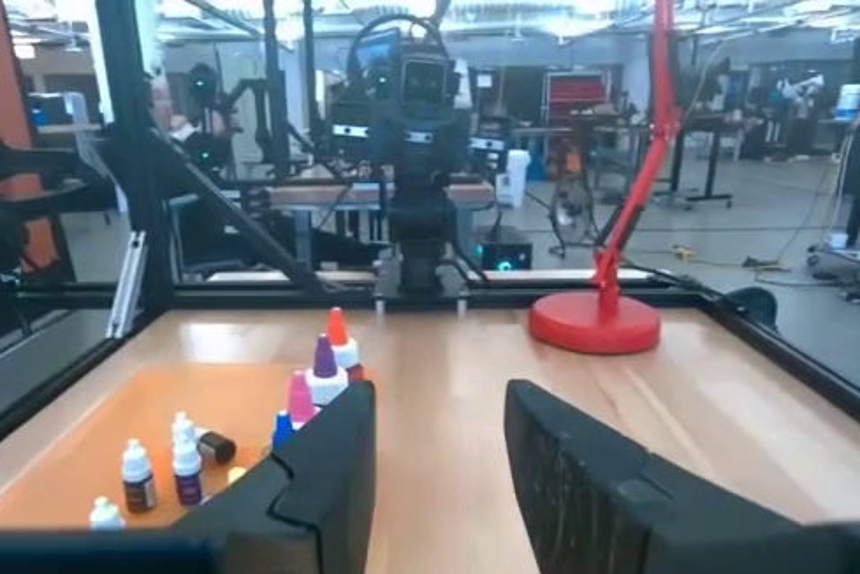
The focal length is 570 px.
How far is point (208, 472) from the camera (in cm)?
42.1
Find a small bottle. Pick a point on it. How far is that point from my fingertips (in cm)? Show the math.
Where the fingertips would meet: at (451, 414), depth ≈ 10.9 cm
Small bottle: at (139, 486), depth ≈ 37.6 cm
Forward = object depth - fingertip depth = 37.6 - 10.9 = 26.7 cm
Right of the fingertips ≈ -18.0 cm
Down from the fingertips ≈ 9.4 cm
Total distance = √(forward² + right² + down²) = √(26.7² + (-18.0)² + 9.4²) = 33.5 cm
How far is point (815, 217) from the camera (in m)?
4.440
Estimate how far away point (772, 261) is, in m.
3.878
